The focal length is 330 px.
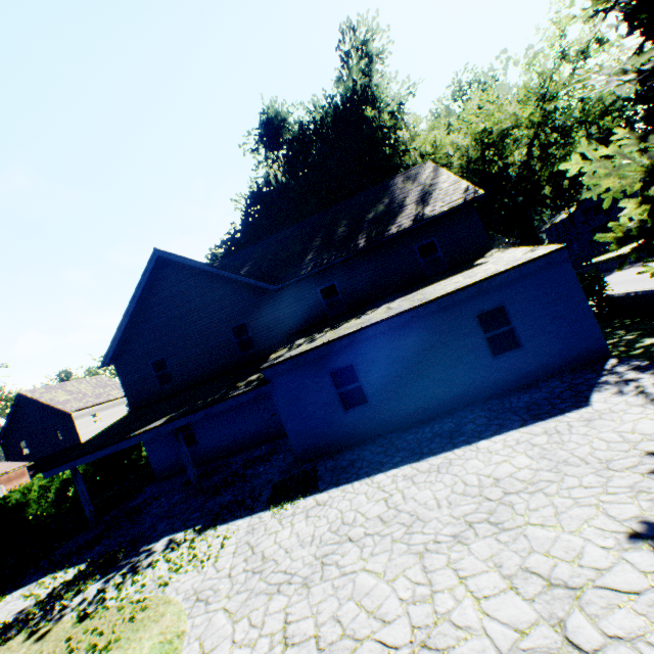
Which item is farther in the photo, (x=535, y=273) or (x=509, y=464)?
(x=535, y=273)

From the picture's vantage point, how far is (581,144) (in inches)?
275

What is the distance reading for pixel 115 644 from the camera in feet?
18.4

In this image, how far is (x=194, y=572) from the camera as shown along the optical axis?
22.5ft

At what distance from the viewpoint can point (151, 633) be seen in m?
5.53

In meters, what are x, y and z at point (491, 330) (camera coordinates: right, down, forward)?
(5.22, 0.11, 10.41)

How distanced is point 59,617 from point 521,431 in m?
11.0

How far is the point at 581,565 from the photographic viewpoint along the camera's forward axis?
3719 millimetres

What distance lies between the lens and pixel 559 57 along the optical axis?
18.2 metres

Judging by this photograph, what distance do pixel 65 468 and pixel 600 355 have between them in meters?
19.1

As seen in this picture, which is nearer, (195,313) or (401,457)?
(401,457)

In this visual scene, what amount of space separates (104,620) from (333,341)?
8.30 metres

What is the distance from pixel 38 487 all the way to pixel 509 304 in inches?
1015

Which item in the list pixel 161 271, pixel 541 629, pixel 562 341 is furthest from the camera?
pixel 161 271

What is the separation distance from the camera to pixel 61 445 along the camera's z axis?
36.6m

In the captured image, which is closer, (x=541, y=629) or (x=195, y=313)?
(x=541, y=629)

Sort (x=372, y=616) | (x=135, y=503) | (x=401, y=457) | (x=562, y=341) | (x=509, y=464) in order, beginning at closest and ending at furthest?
(x=372, y=616) < (x=509, y=464) < (x=401, y=457) < (x=562, y=341) < (x=135, y=503)

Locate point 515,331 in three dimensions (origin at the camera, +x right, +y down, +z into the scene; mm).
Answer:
(5784, 141, 10031)

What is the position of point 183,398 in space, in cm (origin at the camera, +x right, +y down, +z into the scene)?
(-655, 324, 1492)

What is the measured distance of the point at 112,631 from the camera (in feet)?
19.5

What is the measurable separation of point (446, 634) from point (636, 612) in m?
1.81

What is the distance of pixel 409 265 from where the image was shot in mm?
15328

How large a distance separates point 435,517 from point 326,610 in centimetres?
222
